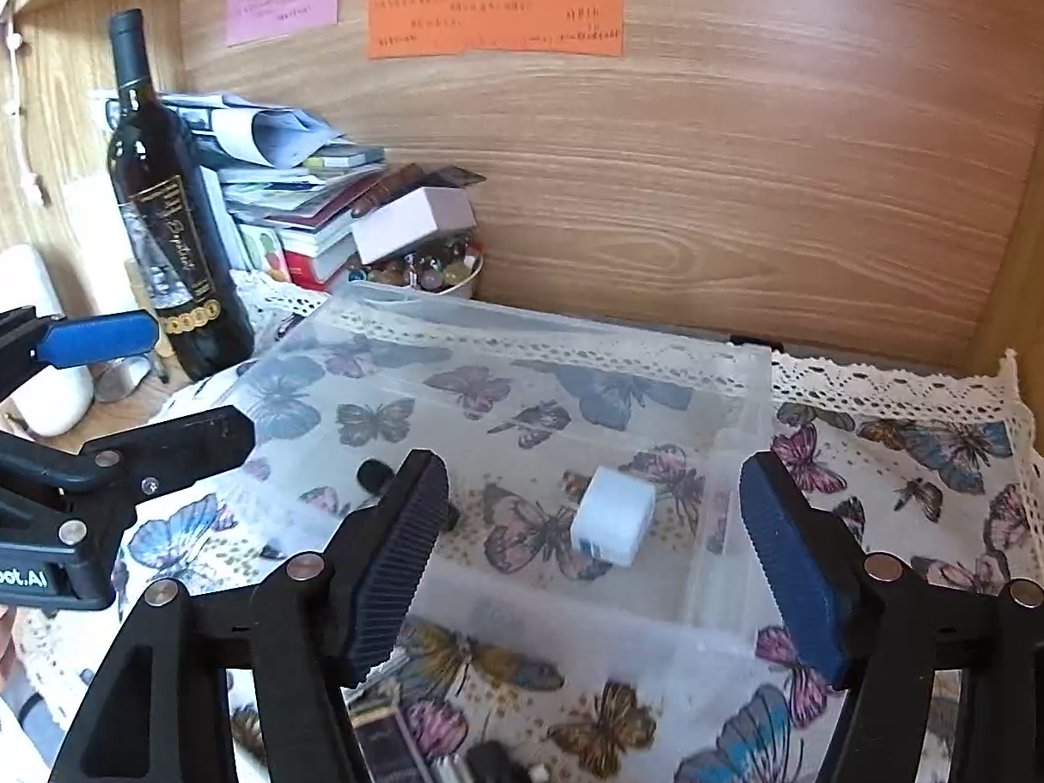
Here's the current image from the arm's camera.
If the dark wine bottle @ (154, 170) should be pushed away from the white charger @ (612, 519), do the fingers go on its right or left side in the camera image?
=> right
Sweeping a sheet leftward across the whole view, which ends up covered first: the dark wine bottle @ (154, 170) or the white charger?
=> the white charger
